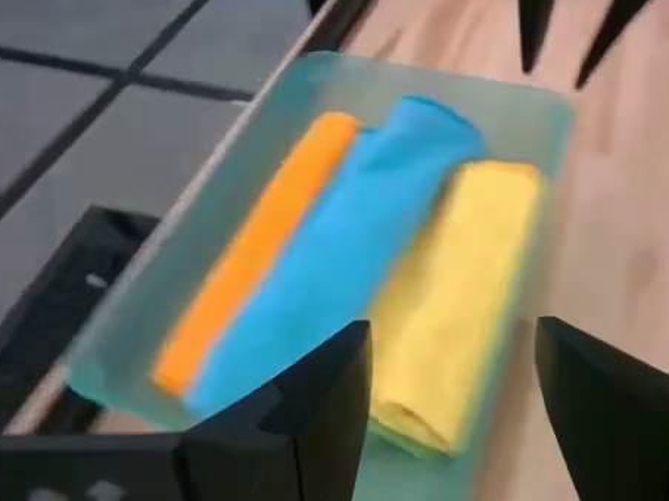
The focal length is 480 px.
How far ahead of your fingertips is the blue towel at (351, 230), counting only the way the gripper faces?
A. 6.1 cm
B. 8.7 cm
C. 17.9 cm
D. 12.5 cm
D. 12.5 cm
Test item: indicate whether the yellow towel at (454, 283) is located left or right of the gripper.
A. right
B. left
A. right
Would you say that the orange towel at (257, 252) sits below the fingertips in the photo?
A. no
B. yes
A. no
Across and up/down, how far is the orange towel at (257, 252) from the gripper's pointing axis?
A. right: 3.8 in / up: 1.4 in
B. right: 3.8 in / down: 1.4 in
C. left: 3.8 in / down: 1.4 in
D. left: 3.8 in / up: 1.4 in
C. left: 3.8 in / down: 1.4 in
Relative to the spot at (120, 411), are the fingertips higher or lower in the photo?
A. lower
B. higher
B. higher
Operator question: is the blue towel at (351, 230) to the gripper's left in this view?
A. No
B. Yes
B. Yes
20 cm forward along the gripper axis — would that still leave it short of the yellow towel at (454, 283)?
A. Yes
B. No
B. No
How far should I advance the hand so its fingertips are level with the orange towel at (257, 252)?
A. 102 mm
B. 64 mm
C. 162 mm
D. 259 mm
C. 162 mm
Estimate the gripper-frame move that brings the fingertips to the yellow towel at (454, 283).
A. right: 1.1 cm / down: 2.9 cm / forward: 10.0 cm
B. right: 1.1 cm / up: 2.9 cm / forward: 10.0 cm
A. right: 1.1 cm / down: 2.9 cm / forward: 10.0 cm
